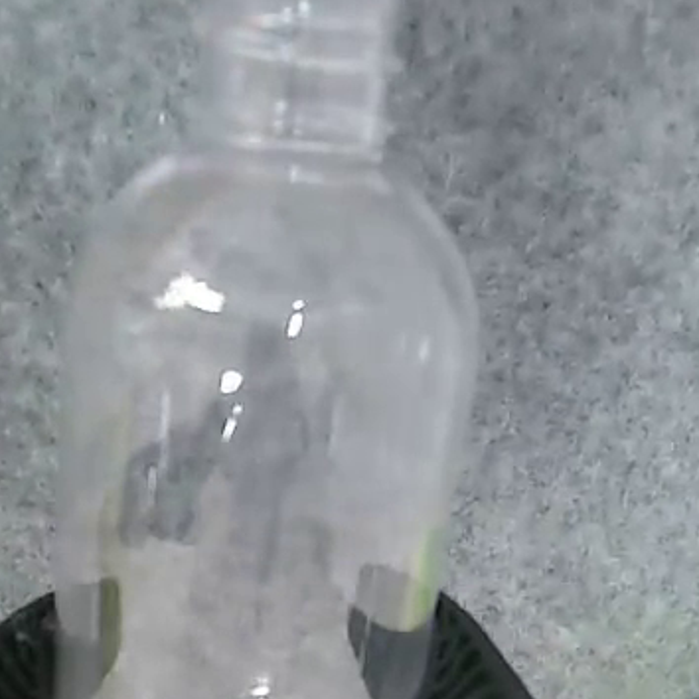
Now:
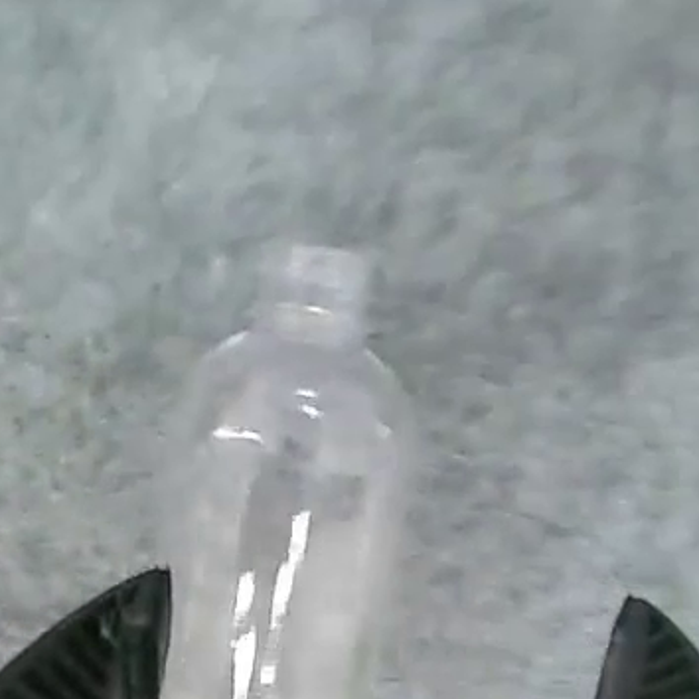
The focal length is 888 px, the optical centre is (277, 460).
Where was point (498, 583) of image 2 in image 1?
[577, 324]
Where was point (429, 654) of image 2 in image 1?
[499, 391]
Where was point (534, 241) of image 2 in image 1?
out of view
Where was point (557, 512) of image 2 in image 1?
[643, 257]
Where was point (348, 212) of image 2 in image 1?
out of view
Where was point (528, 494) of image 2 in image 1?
[622, 231]
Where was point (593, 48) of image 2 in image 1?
out of view
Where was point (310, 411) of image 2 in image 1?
moved
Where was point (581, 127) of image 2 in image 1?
out of view
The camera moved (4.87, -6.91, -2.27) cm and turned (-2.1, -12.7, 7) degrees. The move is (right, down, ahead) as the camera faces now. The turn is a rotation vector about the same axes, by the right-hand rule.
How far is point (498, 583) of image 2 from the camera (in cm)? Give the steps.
In image 1: (577, 324)
Lens distortion: small
Corrected for the turn = (577, 324) rotated by (2.1, 12.7, -7) degrees = (797, 221)
Parallax in y = 221 − 583 = -362 px
Pixels from centre = 221 − 460 = -239 px
Depth = (focal length × move down − pixels from centre × move ahead) ÷ parallax = (888 × (-6.91) − (-239) × (-2.27)) ÷ (-362) = (-6136.08 − 542.53) ÷ (-362) = -6678.61 ÷ (-362) = 18.4 cm
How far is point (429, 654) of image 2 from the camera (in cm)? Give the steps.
In image 1: (499, 391)
Lens distortion: small
Corrected for the turn = (499, 391) rotated by (2.1, 12.7, -7) degrees = (712, 309)
Parallax in y = 309 − 654 = -345 px
Pixels from centre = 309 − 460 = -151 px
Depth = (focal length × move down − pixels from centre × move ahead) ÷ parallax = (888 × (-6.91) − (-151) × (-2.27)) ÷ (-345) = (-6136.08 − 342.77) ÷ (-345) = -6478.85 ÷ (-345) = 18.8 cm
